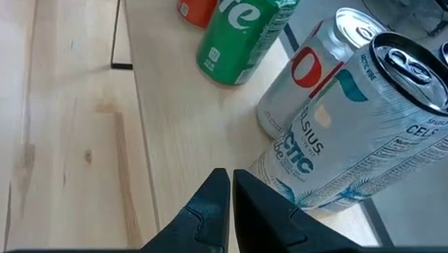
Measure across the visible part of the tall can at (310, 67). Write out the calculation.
Real span ~ 12.6 cm
Edge pixels: (258, 119), (364, 14)
Apparent span = sqrt((364 - 258)**2 + (119 - 14)**2) = 149 px
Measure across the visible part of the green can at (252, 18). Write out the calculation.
Real span ~ 6.1 cm
Edge pixels: (218, 3), (280, 31)
Apparent span = sqrt((280 - 218)**2 + (31 - 3)**2) = 68 px
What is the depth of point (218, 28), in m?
0.29
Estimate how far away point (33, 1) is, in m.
0.50
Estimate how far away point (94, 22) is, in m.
0.52
